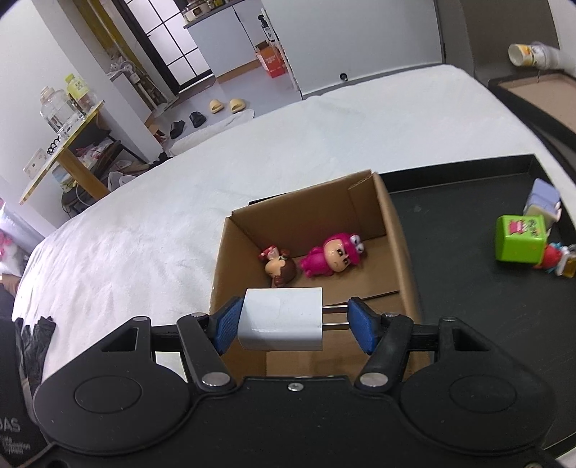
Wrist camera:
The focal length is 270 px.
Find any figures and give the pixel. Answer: (332, 255)
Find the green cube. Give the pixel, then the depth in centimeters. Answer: (520, 243), 18.4 cm
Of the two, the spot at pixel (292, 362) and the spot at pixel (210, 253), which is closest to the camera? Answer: the spot at pixel (292, 362)
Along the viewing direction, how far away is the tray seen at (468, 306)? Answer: ~21.2 cm
